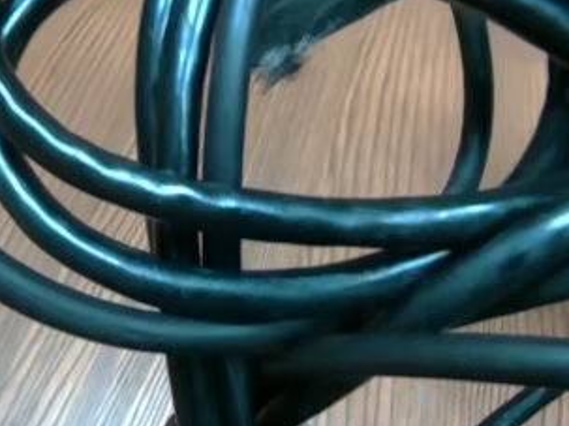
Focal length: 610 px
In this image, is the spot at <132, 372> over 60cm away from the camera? No.
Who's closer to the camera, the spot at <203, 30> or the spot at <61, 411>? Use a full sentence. Comparing the spot at <203, 30> and the spot at <61, 411>, the smaller distance from the camera belongs to the spot at <203, 30>.
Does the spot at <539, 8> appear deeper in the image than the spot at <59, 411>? No.
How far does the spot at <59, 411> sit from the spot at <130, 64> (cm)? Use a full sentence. A string stretched from the spot at <130, 64> to the spot at <59, 411> would measure 32.7cm.
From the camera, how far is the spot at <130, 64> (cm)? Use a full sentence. The image puts the spot at <130, 64> at a depth of 56.3cm.
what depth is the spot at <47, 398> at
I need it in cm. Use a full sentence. The distance between the lens and the spot at <47, 398> is 37.2cm.
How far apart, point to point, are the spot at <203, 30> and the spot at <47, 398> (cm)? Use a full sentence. The 3D distance between the spot at <203, 30> and the spot at <47, 398> comes to 36.3cm.
